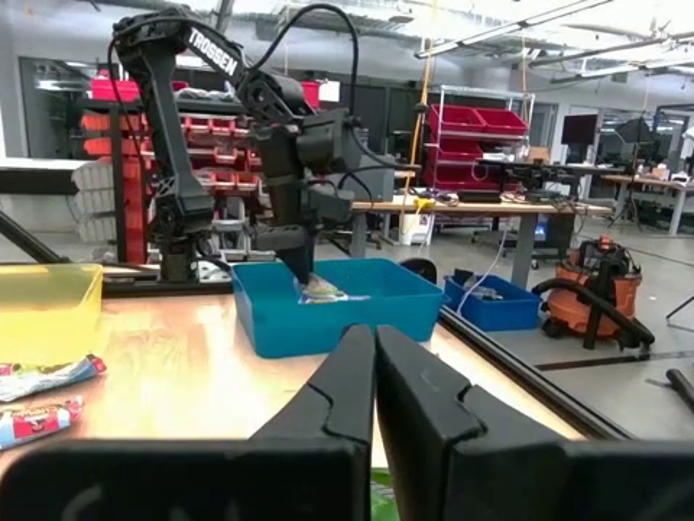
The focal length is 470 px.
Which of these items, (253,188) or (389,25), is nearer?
(253,188)

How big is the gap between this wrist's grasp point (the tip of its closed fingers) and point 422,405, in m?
0.04

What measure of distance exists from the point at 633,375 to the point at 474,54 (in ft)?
12.29

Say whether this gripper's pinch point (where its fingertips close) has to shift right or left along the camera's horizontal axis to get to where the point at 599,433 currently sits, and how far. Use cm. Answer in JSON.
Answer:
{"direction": "right", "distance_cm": 22.3}

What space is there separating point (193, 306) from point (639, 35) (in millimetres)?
5638

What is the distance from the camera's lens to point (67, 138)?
439.0 centimetres

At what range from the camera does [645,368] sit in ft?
7.72

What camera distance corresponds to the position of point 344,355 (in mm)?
87

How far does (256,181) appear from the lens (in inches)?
90.54

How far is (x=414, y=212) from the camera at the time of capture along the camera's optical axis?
2.45 meters

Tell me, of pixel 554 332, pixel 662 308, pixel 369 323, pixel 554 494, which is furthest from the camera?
pixel 662 308

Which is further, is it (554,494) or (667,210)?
(667,210)

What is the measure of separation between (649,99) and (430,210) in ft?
13.75

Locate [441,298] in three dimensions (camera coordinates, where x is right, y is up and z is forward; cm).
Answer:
(12.1, -4.9, 60.5)

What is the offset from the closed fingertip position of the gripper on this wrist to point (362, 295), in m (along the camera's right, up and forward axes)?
(0.017, -0.037, 0.625)

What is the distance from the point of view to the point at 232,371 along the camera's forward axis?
1.683ft

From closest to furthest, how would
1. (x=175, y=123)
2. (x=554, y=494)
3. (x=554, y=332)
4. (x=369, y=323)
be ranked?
(x=554, y=494), (x=369, y=323), (x=175, y=123), (x=554, y=332)

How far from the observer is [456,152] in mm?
3492

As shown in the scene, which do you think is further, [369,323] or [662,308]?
[662,308]

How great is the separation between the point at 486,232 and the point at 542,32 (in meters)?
2.10

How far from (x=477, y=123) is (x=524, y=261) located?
1.16m

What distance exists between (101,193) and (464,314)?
7.319 ft

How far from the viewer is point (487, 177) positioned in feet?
11.36

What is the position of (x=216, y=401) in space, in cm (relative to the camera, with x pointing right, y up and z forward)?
(-12.9, -13.9, 45.5)

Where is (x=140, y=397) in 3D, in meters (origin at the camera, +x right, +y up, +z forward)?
(-0.203, -0.135, 0.450)

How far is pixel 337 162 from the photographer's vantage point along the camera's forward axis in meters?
0.56

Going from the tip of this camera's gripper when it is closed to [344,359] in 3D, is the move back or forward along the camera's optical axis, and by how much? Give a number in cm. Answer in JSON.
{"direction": "back", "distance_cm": 2.5}
